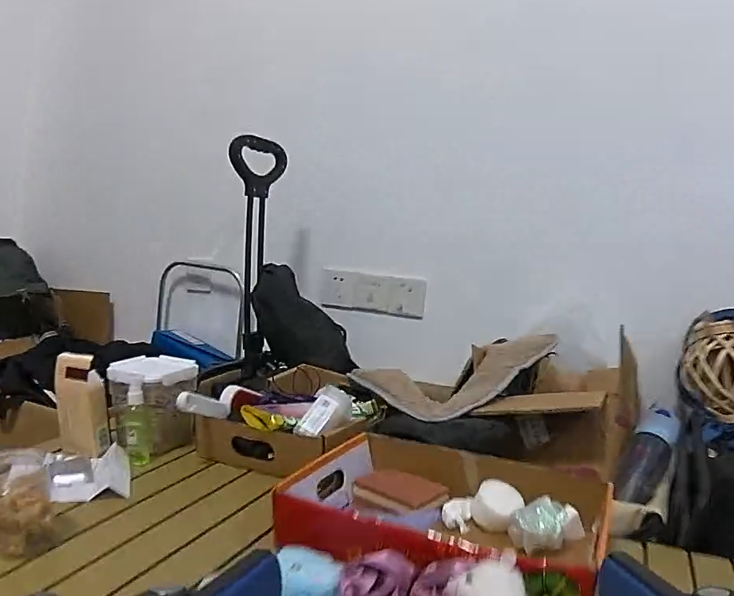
the light blue plush seen at column 307, row 578 depth from viewpoint (inches): 18.1
range to the slatted wooden table seen at column 141, row 539 (inches): 22.3
camera-to-red cardboard box seen at column 363, row 523 distance (inches): 20.3
measured depth of the brown sponge seen at column 402, row 487 (inches): 26.6
